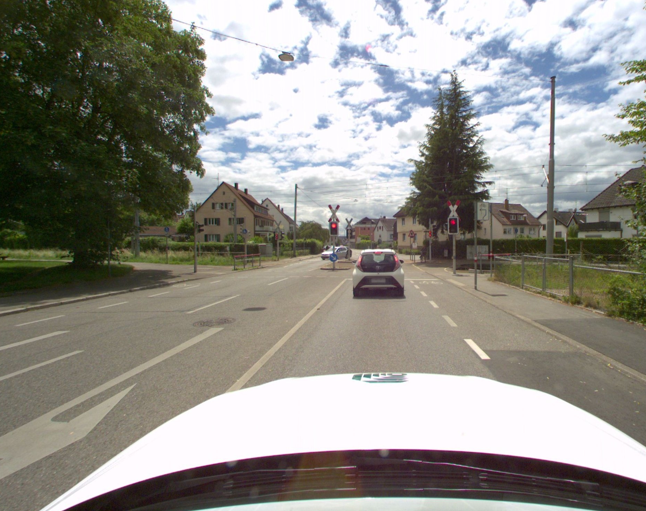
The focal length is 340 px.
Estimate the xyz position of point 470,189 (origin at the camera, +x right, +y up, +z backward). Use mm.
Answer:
(14592, 6427, -31090)

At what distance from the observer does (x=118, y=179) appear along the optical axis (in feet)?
47.6

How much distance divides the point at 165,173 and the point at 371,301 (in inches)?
484

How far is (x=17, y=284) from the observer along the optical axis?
1493cm

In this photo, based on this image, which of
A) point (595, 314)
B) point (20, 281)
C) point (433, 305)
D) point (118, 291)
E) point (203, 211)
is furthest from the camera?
point (203, 211)

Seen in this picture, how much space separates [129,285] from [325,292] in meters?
8.68

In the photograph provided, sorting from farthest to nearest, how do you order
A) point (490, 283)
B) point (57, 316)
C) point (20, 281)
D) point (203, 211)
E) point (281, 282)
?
point (203, 211) → point (20, 281) → point (281, 282) → point (490, 283) → point (57, 316)

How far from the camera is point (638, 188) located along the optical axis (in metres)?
5.45

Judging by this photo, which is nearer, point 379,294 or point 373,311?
point 373,311

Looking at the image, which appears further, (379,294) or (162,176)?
(162,176)

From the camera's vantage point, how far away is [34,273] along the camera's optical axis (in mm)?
19628

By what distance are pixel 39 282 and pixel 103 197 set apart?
4139mm

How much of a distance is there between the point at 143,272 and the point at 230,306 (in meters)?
14.1

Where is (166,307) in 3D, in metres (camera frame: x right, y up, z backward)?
(-4.18, -1.38, -10.08)

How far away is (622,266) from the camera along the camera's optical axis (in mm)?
5746

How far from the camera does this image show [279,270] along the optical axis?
2432cm

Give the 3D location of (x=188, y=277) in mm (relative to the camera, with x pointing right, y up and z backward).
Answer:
(-6832, -1087, -18989)

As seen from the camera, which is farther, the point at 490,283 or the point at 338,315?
the point at 490,283

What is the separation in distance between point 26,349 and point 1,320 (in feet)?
13.0

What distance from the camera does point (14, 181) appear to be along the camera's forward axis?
536 inches

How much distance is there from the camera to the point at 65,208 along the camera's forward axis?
572 inches

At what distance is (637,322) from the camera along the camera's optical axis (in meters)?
5.37

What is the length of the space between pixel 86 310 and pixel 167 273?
448 inches
